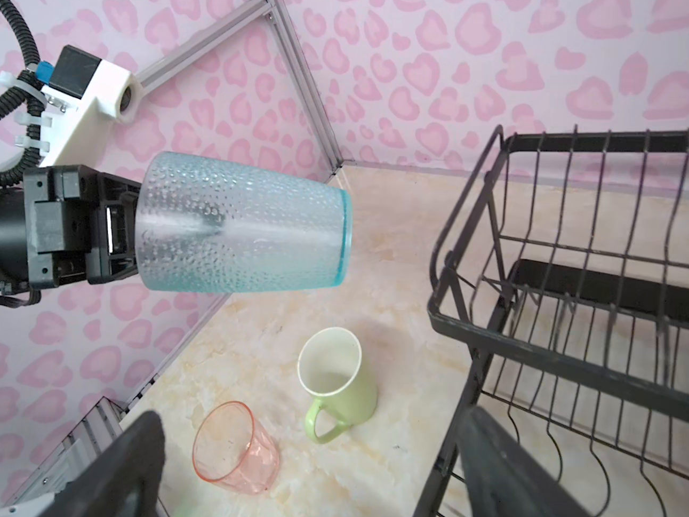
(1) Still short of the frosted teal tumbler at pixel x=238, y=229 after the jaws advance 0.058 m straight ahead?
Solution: yes
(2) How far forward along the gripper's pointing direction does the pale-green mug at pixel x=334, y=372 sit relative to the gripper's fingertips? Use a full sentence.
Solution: The fingertips would draw level with the pale-green mug at pixel x=334, y=372 after a forward move of 28.9 cm.
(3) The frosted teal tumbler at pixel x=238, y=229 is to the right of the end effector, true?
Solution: no
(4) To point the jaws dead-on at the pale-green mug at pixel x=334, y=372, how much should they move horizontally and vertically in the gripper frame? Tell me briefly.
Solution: Move the gripper 4.0 cm right and 29.7 cm down.
